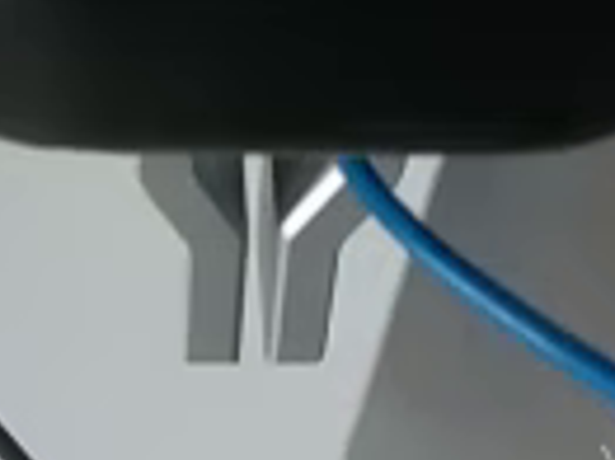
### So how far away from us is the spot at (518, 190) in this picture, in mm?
300

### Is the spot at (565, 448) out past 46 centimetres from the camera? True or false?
false

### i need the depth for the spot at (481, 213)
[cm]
30.0

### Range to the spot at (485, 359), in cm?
28.0

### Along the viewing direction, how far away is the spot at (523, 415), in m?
0.272

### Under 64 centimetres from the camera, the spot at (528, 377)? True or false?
true

